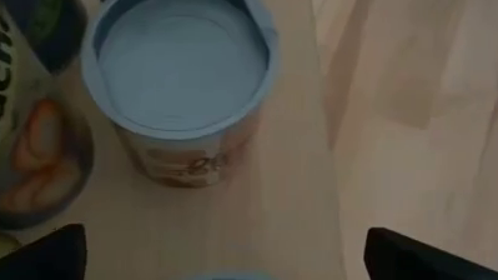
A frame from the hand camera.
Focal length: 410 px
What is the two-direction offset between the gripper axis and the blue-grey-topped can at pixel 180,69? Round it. Translate 2 centimetres left and 4 centimetres up.
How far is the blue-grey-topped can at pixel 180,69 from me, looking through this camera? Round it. I'd estimate 14 centimetres.
